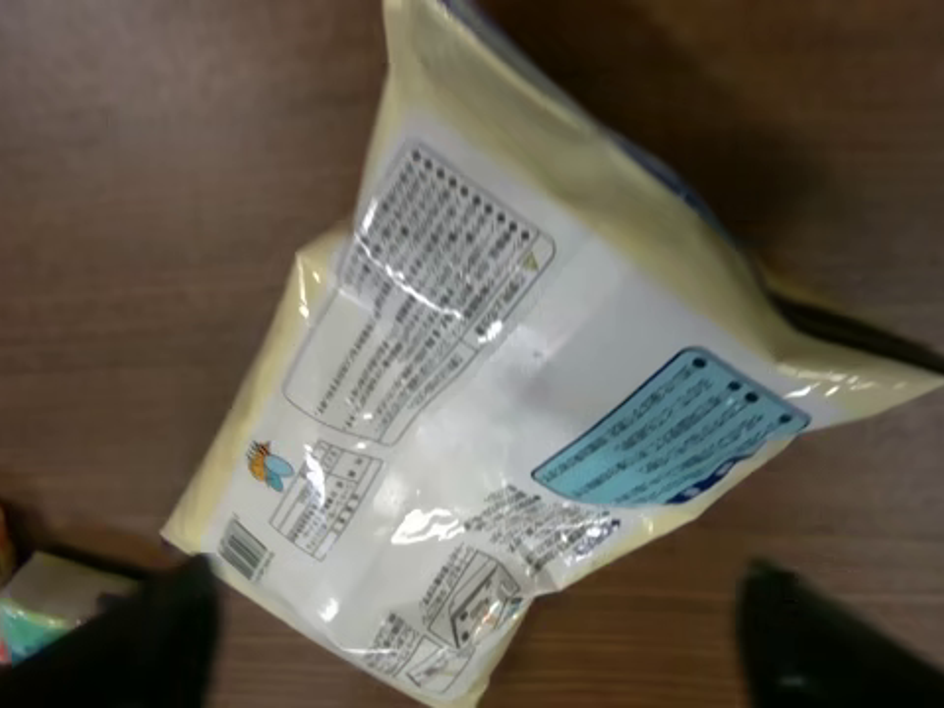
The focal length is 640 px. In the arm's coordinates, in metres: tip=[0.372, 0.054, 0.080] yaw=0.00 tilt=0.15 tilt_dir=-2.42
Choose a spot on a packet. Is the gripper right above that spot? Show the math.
Packet: at (537, 366)
Going straight down, the gripper lands at: (505, 393)
Error right in the image ≈ 0.006 m
Error up in the image ≈ 0.008 m
Image right, in the arm's axes = (cos(yaw), sin(yaw)) = (cos(0.00), sin(0.00)) = (1.000, 0.000)
Image up, in the arm's axes = (-sin(yaw), cos(yaw)) = (0.000, 1.000)
Move = error right × image right + error up × image up = 0.006 × (1.000, 0.000) + 0.008 × (0.000, 1.000) = (0.006, 0.008) m
Goal = tip + move = (0.372, 0.054) + (0.006, 0.008) = (0.378, 0.062) m
Length of the move = √(0.006² + 0.008²) = 0.010 m
Lined up (within 0.02 m)? 0.010 < 0.02, so yes
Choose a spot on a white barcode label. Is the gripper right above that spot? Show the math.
White barcode label: at (240, 549)
Going straight down, the gripper lands at: (505, 393)
Error right in the image ≈ -0.076 m
Error up in the image ≈ -0.065 m
Image right, in the arm's axes = (cos(yaw), sin(yaw)) = (cos(0.00), sin(0.00)) = (1.000, 0.000)
Image up, in the arm's axes = (-sin(yaw), cos(yaw)) = (0.000, 1.000)
Move = error right × image right + error up × image up = -0.076 × (1.000, 0.000) + (-0.065) × (0.000, 1.000) = (-0.076, -0.065) m
Goal = tip + move = (0.372, 0.054) + (-0.076, -0.065) = (0.296, -0.011) m
Length of the move = √((-0.076)² + (-0.065)²) = 0.100 m
Lined up (within 0.02 m)? 0.100 ≥ 0.02, so no
